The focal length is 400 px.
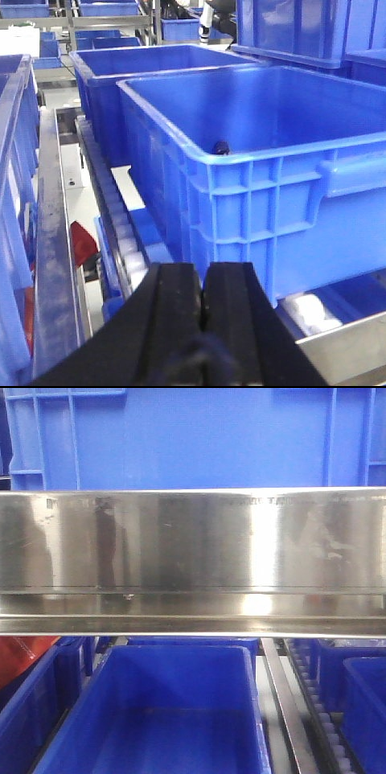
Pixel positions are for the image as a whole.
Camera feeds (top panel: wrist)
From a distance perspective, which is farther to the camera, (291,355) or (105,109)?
(105,109)

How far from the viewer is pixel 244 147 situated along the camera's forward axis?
30.00 inches

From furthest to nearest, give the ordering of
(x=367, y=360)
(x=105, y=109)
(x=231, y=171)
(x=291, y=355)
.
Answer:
1. (x=105, y=109)
2. (x=367, y=360)
3. (x=231, y=171)
4. (x=291, y=355)

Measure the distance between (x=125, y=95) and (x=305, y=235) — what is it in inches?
13.46

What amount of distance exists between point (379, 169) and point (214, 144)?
16.47 inches

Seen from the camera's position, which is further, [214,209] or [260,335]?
[214,209]

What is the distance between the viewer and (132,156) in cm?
65.8

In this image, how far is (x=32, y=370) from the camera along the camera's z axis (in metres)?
0.304

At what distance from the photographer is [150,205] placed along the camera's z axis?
1.803ft

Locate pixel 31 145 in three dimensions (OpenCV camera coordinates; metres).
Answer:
(-0.241, -0.072, 0.591)

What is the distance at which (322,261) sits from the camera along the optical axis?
38.4 cm

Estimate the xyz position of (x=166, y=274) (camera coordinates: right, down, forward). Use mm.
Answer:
(-7, 22, 108)

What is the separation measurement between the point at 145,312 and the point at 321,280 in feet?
1.121

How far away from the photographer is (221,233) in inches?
13.07

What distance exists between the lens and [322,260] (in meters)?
0.383

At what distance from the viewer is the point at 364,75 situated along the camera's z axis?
736mm

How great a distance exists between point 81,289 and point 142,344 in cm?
34.3
